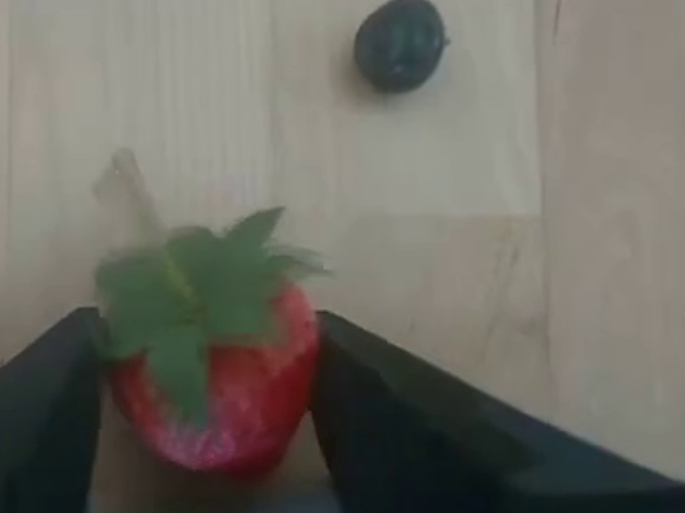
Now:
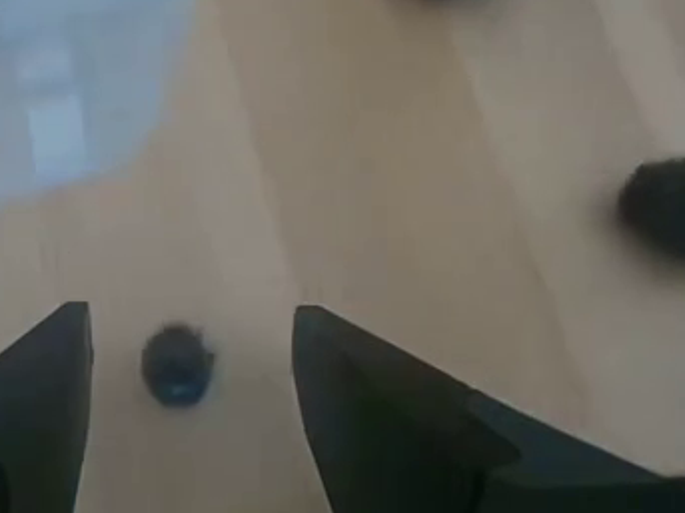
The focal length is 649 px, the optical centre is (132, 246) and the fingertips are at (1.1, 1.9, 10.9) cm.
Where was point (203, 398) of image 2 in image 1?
[425, 84]
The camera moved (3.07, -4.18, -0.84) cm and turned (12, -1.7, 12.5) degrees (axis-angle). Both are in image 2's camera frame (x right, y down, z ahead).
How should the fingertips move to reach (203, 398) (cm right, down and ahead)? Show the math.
Same point in image 1: (425, 84)
Lens distortion: small
Without the rotation = (425, 84) rotated by (-12, 1.7, -12.5) degrees = (410, 162)
Shift in y = 162 − 398 = -236 px
Pixels from centre = 162 − 246 = -84 px
Depth = (focal length × move down − pixels from centre × move ahead) / shift = (649 × (-4.18) − (-84) × (-0.84)) / (-236) = (-2712.82 − 70.56) / (-236) = -2783.38 / (-236) = 11.8 cm
Right of the camera = (x − centre x) × depth / focal length = (203 − 132) × 11.8 / 649 = 1.3 cm
Down from the camera = (y − centre y) × depth / focal length = (398 − 246) × 11.8 / 649 = 2.8 cm
From the fingertips = (right, down, depth) − fingertips = (1.3, 2.8, 11.8) − (1.1, 1.9, 10.9) = (0.2, 0.9, 0.9) cm
Between the fingers? maybe
